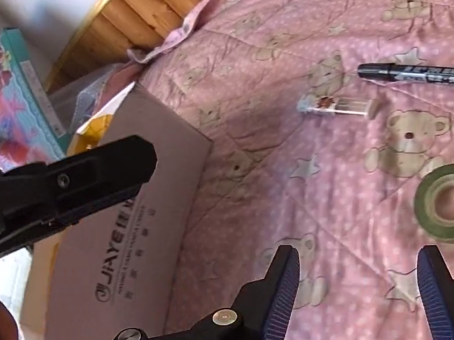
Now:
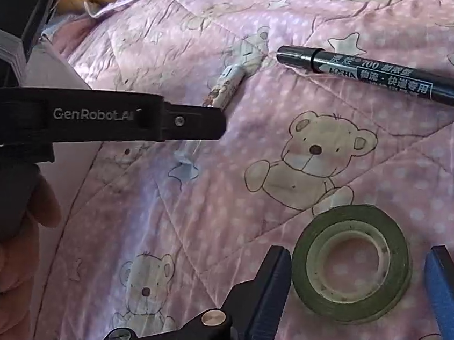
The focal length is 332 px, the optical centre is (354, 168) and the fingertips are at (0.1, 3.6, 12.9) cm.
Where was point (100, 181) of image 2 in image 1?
[215, 196]
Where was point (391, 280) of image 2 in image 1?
out of view
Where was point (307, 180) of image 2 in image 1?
[408, 157]
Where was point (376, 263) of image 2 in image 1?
out of view
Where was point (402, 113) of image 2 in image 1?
out of view
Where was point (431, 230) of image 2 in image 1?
out of view
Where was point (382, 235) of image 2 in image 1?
out of view
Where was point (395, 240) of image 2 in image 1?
out of view
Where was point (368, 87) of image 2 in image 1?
[435, 86]
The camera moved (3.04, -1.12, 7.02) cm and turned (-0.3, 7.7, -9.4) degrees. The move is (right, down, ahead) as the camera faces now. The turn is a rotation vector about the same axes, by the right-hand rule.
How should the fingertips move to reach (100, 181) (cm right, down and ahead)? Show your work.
Match in image 1: (215, 196)
Lens distortion: too large to triangulate
Depth by eye ≈ 21.4 cm
Right of the camera ≈ -21.0 cm
Down from the camera ≈ 1.1 cm
Offset = (right, down, depth) - fingertips = (-21.0, 1.1, 21.4) - (0.1, 3.6, 12.9) = (-21.1, -2.5, 8.5) cm
Between the fingers? no
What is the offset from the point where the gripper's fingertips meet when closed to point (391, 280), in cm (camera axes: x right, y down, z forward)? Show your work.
Match in image 1: out of view, so can't triangulate
Depth by eye ≈ 11.5 cm
Right of the camera ≈ 1.4 cm
Down from the camera ≈ 4.0 cm
Offset = (right, down, depth) - fingertips = (1.4, 4.0, 11.5) - (0.1, 3.6, 12.9) = (1.3, 0.4, -1.4) cm
Between the fingers? yes
